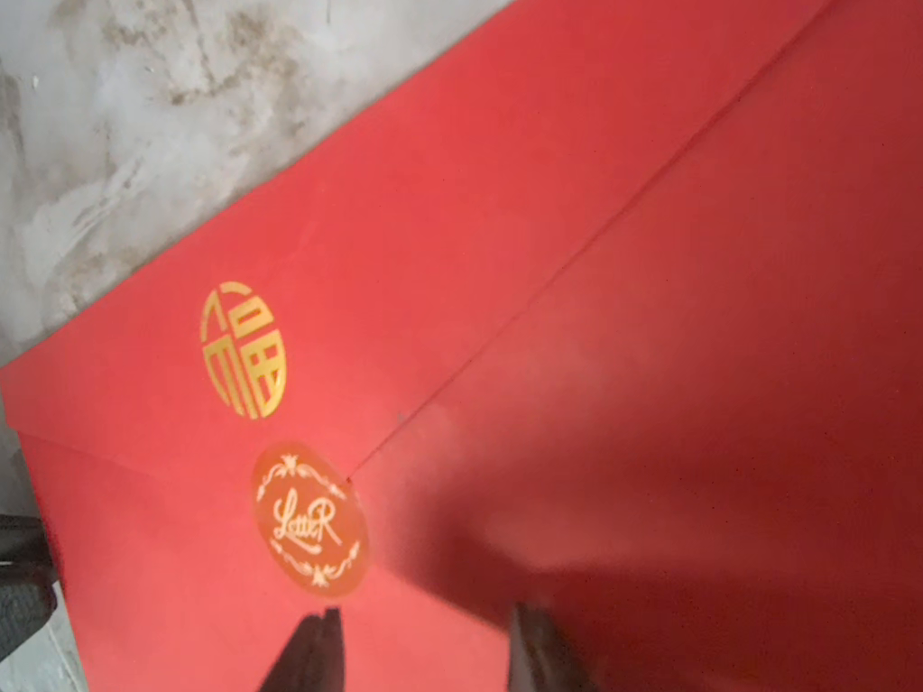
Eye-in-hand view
The red envelope is the target. How far do I shift sideways and vertically to align?
A: 1.0 in left / 1.9 in down B: 1.0 in right / 1.9 in up C: 1.0 in left / 1.9 in up D: 1.0 in right / 1.9 in down
Answer: B: 1.0 in right / 1.9 in up
How far is the red envelope from where the picture was taken?
A: 4.9 in B: 12.5 in C: 7.8 in D: 3.1 in
Answer: D: 3.1 in
